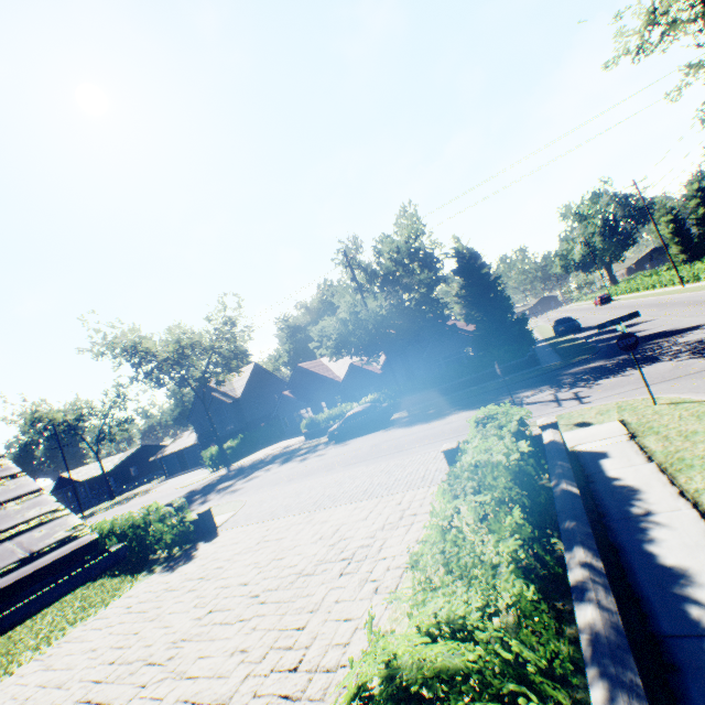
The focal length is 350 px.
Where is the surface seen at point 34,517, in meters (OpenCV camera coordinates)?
(-2.47, 1.28, 2.74)

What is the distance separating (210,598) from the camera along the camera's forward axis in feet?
27.9

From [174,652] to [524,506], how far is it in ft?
23.6

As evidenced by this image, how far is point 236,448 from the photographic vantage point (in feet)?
130

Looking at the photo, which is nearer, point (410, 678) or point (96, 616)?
point (410, 678)

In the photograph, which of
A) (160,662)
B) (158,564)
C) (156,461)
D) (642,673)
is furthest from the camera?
(156,461)

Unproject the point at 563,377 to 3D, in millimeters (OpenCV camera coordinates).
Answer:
(10192, 1198, 17031)

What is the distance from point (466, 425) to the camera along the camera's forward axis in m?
15.1

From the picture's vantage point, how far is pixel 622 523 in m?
5.37

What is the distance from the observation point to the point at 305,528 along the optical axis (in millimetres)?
10641

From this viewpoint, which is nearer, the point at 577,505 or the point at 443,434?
the point at 577,505

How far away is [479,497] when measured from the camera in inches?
174

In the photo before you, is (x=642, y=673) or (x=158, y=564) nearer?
(x=642, y=673)

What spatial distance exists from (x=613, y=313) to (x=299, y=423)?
126ft

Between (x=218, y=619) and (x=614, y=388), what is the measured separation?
1359 cm

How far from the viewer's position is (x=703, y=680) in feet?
10.1

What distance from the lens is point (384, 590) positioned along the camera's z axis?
6180 millimetres

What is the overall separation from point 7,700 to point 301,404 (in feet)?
113

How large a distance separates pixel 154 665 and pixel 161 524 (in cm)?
899

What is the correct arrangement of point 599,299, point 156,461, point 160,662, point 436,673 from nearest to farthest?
point 436,673
point 160,662
point 599,299
point 156,461

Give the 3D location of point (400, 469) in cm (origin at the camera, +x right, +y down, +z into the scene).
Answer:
(169, 414, 1243)

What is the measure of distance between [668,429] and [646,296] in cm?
4257

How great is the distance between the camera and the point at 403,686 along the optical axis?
230 cm
